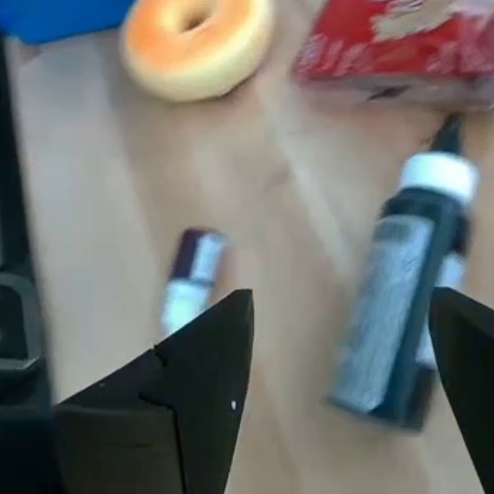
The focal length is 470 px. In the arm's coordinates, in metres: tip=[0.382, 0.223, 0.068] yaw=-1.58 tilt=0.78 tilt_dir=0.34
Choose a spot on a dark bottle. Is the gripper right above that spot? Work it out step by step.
Dark bottle: at (402, 317)
Going straight down, the gripper lands at: (384, 342)
Error right in the picture ≈ 0.006 m
Error up in the picture ≈ 0.008 m
Picture right, in the arm's axes = (cos(yaw), sin(yaw)) = (cos(-1.58), sin(-1.58)) = (-0.009, -1.000)
Picture up, in the arm's axes = (-sin(yaw), cos(yaw)) = (1.000, -0.009)
Move = error right * picture right + error up * picture up = 0.006 * (-0.009, -1.000) + 0.008 * (1.000, -0.009) = (0.008, -0.006) m
Goal = tip + move = (0.382, 0.223) + (0.008, -0.006) = (0.390, 0.217) m
Distance to move = sqrt(0.008^2 + (-0.006)^2) = 0.010 m
Lined up (within 0.02 m)? 0.010 < 0.02, so yes
